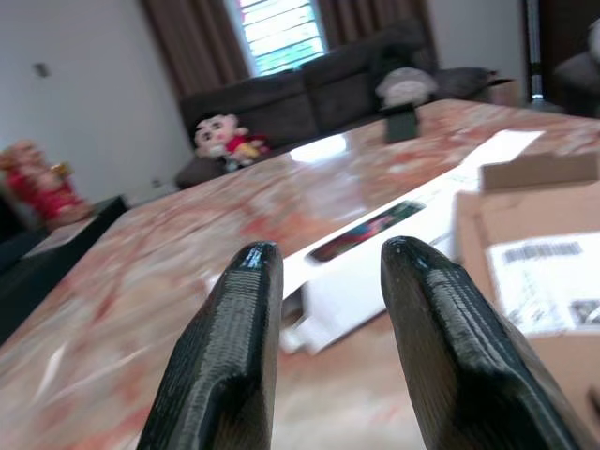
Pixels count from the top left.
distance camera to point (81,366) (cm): 41.9
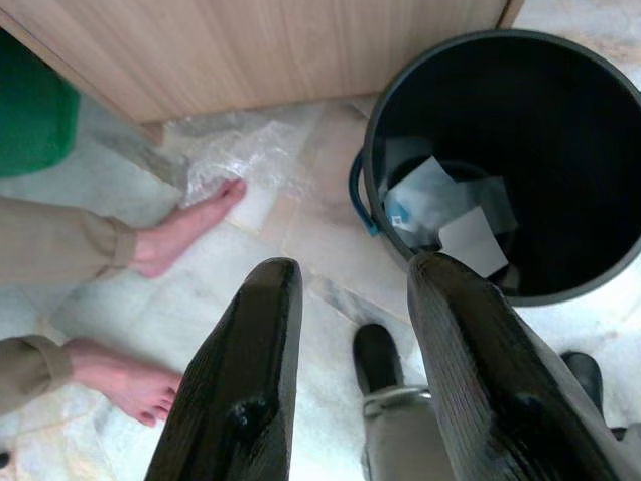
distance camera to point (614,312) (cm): 62.3
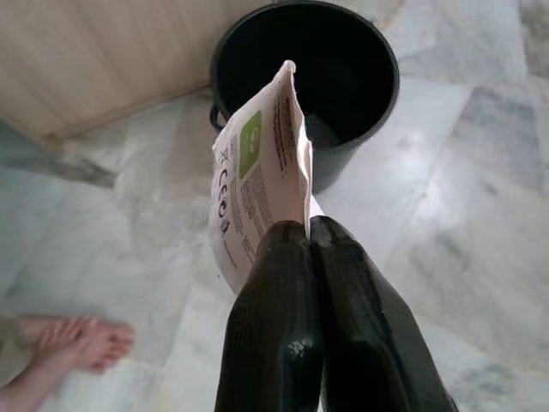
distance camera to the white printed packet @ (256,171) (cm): 14.5
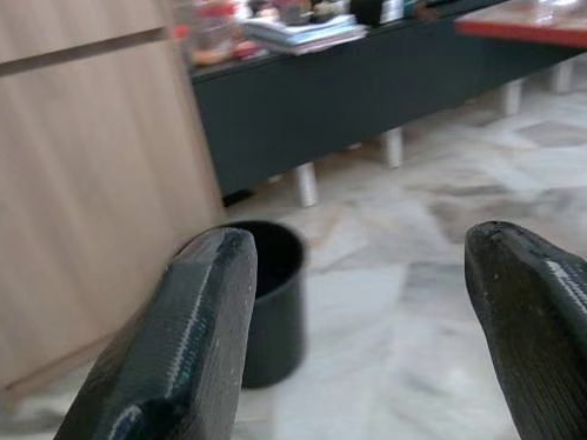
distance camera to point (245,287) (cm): 9.2
